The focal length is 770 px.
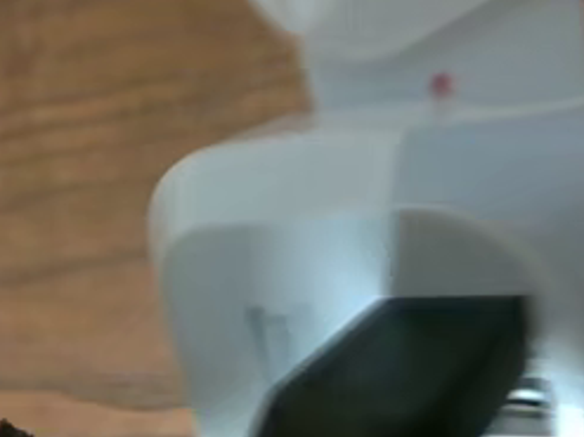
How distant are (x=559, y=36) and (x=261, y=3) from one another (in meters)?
0.04

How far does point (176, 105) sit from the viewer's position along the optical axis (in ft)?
0.53

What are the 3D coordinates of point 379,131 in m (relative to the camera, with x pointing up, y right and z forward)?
(0.010, 0.010, 0.085)

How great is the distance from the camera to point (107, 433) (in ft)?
0.68

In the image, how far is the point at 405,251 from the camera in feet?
0.25

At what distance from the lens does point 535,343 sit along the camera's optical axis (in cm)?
7.3

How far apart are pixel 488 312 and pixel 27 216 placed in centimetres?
14.6

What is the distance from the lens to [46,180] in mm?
185

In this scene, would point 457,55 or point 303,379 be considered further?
point 457,55

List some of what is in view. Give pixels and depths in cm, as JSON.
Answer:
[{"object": "white adapter", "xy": [424, 239], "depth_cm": 7.6}]

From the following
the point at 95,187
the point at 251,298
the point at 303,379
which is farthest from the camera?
the point at 95,187

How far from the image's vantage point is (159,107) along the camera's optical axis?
0.16 metres

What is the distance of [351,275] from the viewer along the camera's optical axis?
81 mm

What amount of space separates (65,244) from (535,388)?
0.14 m

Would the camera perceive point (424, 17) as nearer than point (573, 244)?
No

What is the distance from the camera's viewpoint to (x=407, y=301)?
3.01 inches

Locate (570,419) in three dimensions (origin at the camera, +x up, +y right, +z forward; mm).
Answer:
(-21, 29, 76)

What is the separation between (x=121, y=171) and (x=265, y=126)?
0.128 feet
